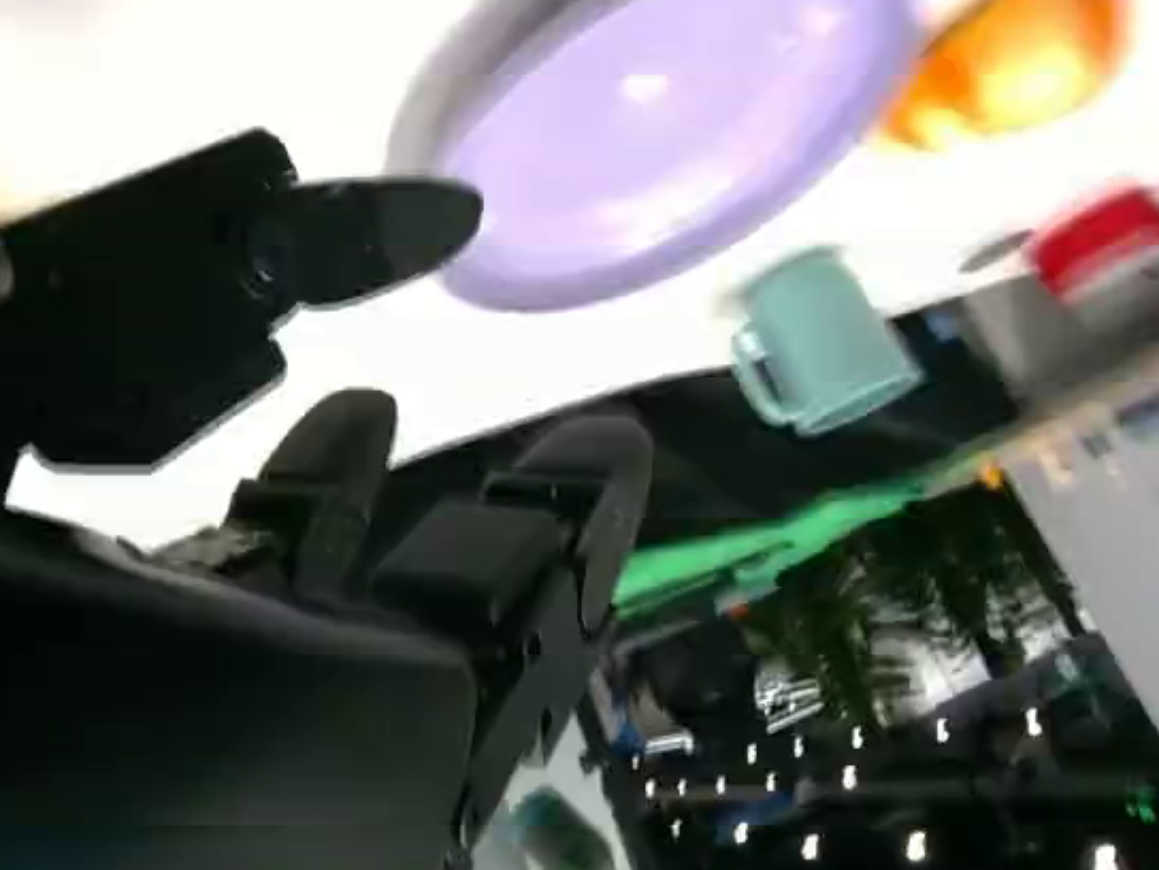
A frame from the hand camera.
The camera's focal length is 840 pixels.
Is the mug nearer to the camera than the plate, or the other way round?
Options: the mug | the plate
the plate
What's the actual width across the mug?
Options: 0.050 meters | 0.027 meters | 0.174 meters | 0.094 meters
0.094 meters
